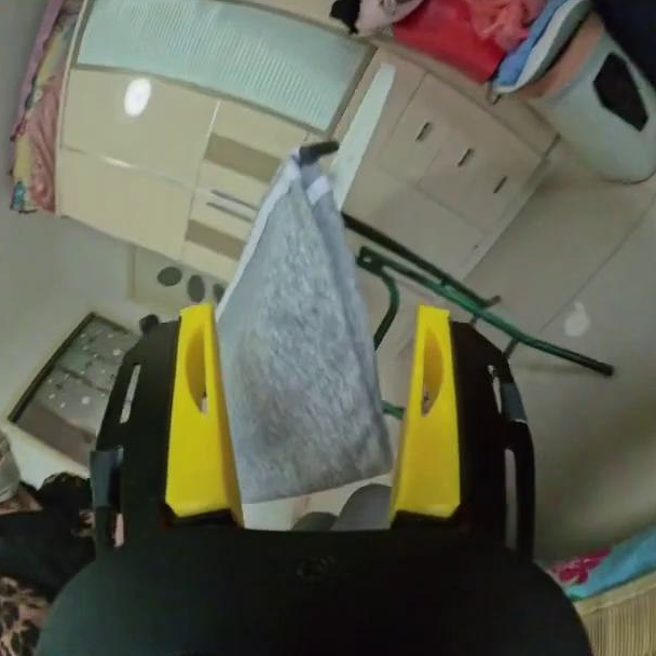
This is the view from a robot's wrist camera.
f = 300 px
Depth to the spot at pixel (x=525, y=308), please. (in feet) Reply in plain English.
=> It's 3.2 feet away.
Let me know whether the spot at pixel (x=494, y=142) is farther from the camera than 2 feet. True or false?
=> True
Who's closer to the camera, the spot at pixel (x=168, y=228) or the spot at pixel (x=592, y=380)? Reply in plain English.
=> The spot at pixel (x=592, y=380) is closer to the camera.
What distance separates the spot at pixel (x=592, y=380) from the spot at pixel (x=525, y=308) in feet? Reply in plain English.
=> Around 1.4 feet.
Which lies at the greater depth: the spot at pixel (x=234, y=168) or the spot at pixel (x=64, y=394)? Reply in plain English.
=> I'd go with the spot at pixel (x=64, y=394).
